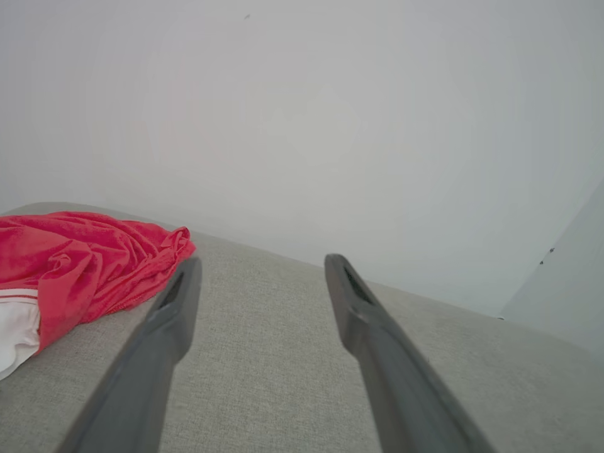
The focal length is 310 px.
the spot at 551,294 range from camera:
89.4 cm.
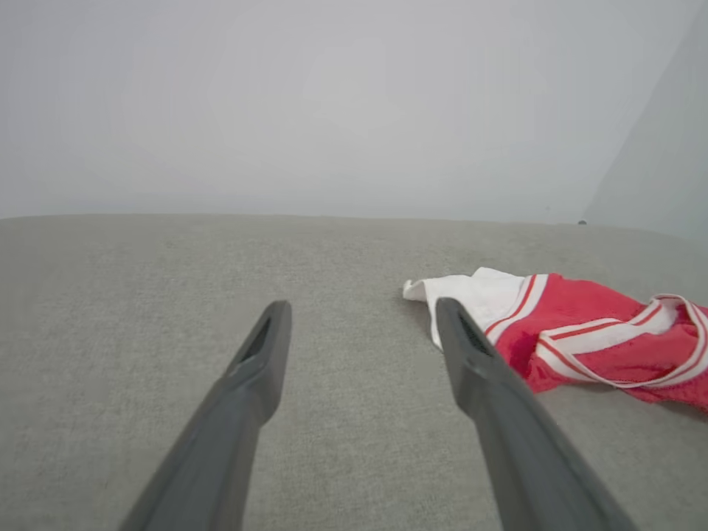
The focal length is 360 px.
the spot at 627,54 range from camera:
56.1 cm.
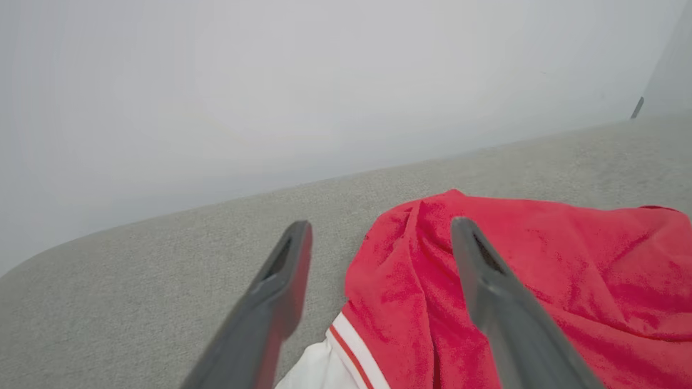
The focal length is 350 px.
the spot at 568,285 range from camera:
25.2 cm.
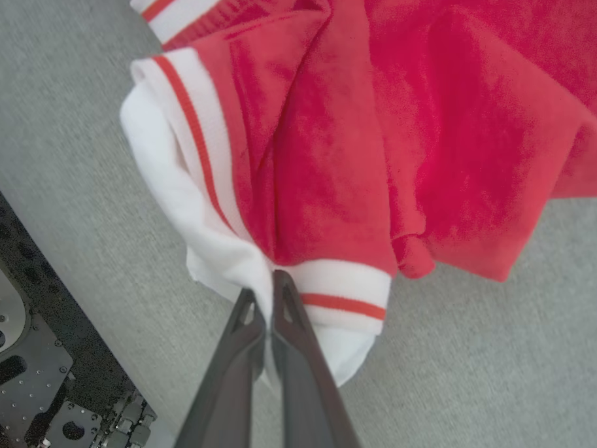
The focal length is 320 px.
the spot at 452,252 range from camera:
13.0 cm.
